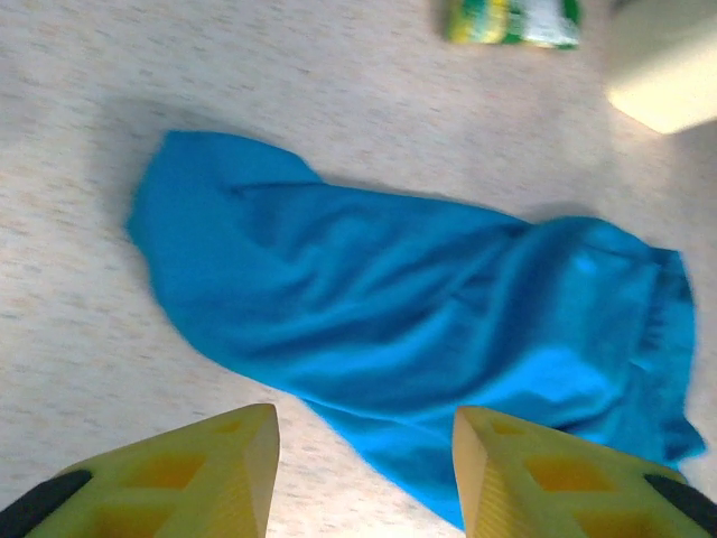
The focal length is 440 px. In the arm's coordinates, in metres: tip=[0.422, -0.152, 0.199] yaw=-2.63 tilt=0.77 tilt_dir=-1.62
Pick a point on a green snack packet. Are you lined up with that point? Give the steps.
Green snack packet: pixel (543, 22)
Where the gripper would land if lowered straight down: (228, 373)
Gap right in the image: about 0.259 m
Gap up in the image: about 0.300 m
Image right, in the arm's axes = (cos(yaw), sin(yaw)) = (cos(-2.63), sin(-2.63)) = (-0.872, -0.490)
Image up, in the arm's axes = (-sin(yaw), cos(yaw)) = (0.490, -0.872)
Move = gap right * image right + gap up * image up = 0.259 * (-0.872, -0.490) + 0.300 * (0.490, -0.872) = (-0.079, -0.389) m
Goal = tip + move = (0.422, -0.152) + (-0.079, -0.389) = (0.343, -0.541) m
Length of the move = sqrt((-0.079)^2 + (-0.389)^2) = 0.397 m
Lined up (within 0.02 m)? 0.397 >= 0.02, so no
